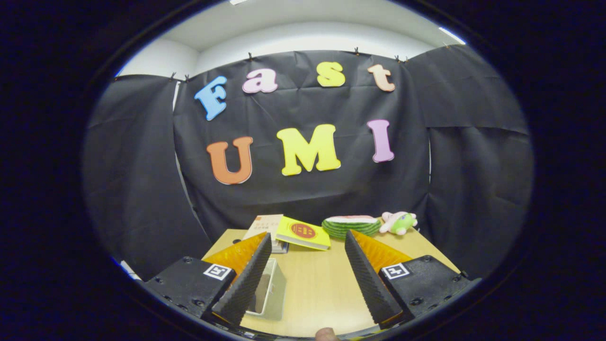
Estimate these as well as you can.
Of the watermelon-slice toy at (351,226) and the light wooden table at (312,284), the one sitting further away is the watermelon-slice toy.
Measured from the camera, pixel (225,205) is 95 cm away.
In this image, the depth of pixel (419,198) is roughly 101 cm.
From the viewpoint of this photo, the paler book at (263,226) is 76 cm away.
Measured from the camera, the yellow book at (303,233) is 71 cm away.
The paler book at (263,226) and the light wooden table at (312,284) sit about 43 cm from each other.
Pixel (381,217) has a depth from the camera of 93 cm.
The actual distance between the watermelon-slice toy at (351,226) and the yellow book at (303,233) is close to 23 cm.
